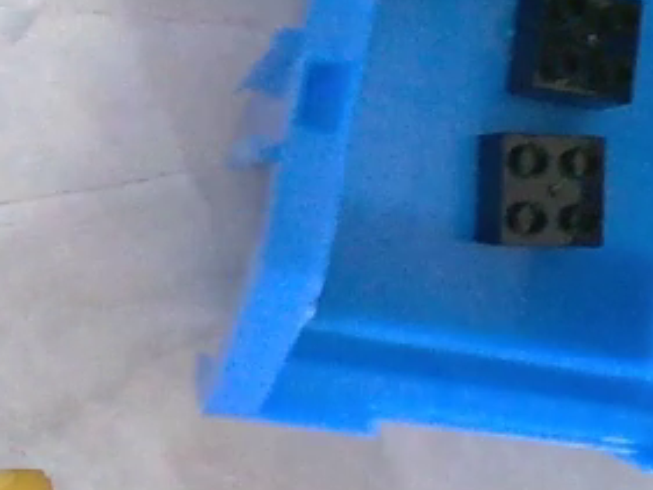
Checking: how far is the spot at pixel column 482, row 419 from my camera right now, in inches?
8.6 in
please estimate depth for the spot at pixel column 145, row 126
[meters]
0.254 m
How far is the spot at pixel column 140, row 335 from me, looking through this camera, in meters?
0.257 m
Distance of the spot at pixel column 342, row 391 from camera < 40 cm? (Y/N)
Y
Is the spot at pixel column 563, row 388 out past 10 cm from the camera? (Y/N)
Y
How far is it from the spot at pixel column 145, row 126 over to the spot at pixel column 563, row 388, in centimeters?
13.3 cm
